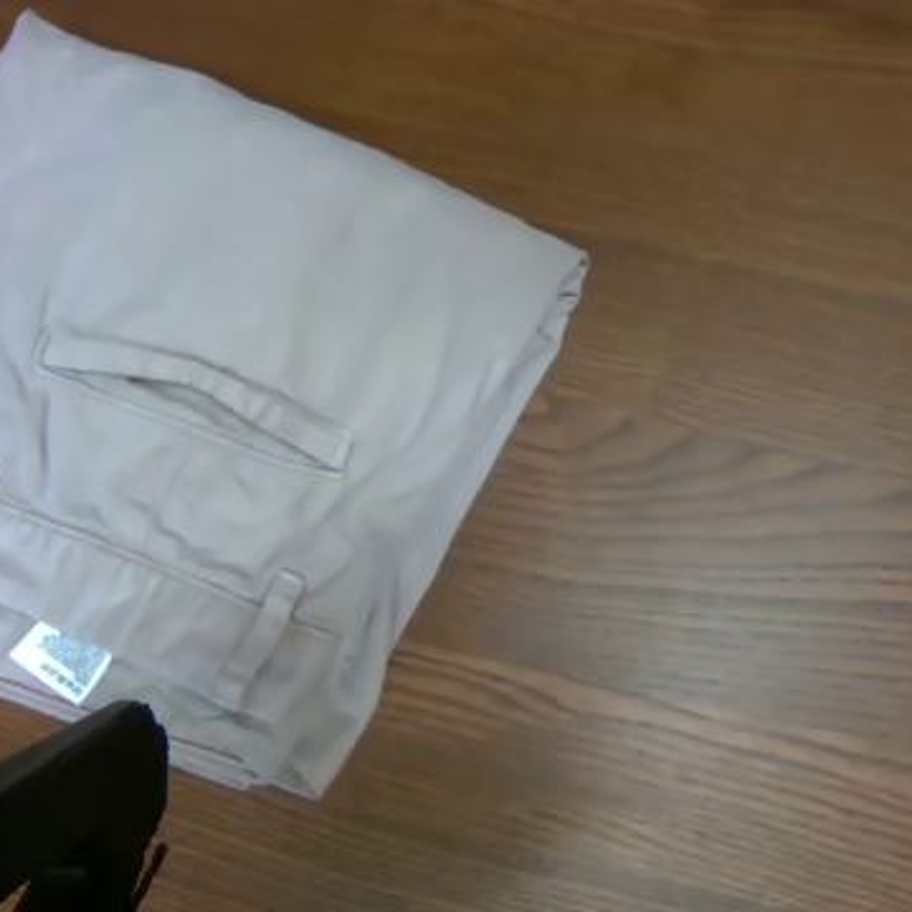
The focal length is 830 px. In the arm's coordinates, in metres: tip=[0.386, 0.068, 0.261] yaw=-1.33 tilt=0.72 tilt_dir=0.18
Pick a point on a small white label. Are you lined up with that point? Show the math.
Small white label: pixel (69, 662)
Where the gripper would land, going straight down: (521, 695)
Offset right in the image ≈ -0.179 m
Offset up in the image ≈ 0.011 m
Image right, in the arm's axes = (cos(yaw), sin(yaw)) = (cos(-1.33), sin(-1.33)) = (0.238, -0.971)
Image up, in the arm's axes = (-sin(yaw), cos(yaw)) = (0.971, 0.238)
Move = offset right × image right + offset up × image up = -0.179 × (0.238, -0.971) + 0.011 × (0.971, 0.238) = (-0.032, 0.176) m
New position = tip + move = (0.386, 0.068) + (-0.032, 0.176) = (0.354, 0.244) m
Distance to move = √((-0.032)² + 0.176²) = 0.179 m
Lined up (within 0.02 m)? 0.179 ≥ 0.02, so no
